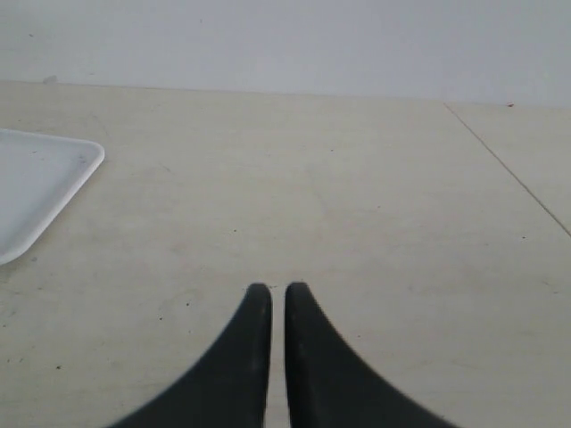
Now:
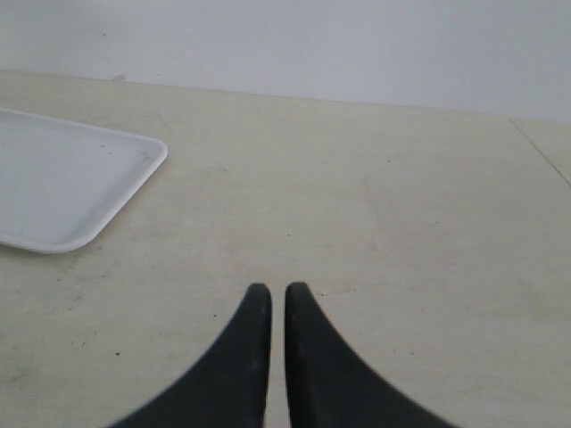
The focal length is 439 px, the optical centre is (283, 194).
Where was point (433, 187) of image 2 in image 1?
[375, 174]
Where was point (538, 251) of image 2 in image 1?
[474, 228]
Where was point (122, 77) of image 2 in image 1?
[53, 78]
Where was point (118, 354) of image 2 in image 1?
[59, 368]
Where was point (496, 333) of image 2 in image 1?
[437, 309]
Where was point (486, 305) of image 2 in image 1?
[428, 283]
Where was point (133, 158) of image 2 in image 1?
[68, 163]
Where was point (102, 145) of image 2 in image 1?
[33, 151]
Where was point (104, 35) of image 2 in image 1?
[30, 35]
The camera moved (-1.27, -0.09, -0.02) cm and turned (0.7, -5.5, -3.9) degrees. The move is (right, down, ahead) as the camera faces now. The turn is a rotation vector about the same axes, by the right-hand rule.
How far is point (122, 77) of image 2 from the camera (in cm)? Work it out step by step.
Match in image 1: (53, 78)
Lens distortion: small
With the camera's turn undone = (53, 78) rotated by (-0.7, 5.5, 3.9) degrees = (113, 75)
Parallax in x = 113 - 122 = -9 px, too small to triangulate
Depth ≈ 64.9 cm
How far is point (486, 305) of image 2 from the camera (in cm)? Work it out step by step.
Match in image 1: (428, 283)
Lens distortion: small
With the camera's turn undone = (428, 283) rotated by (-0.7, 5.5, 3.9) degrees = (470, 304)
Parallax in x = 470 - 486 = -16 px
Pixels from centre = 470 - 283 = 187 px
Depth = (focal length · move right - pixels from centre · move ahead) / parallax = (439 · (-1.27) - 187 · (-0.02)) / (-16) = (-557.53 - (-3.74)) / (-16) = -553.79 / (-16) = 34.6 cm
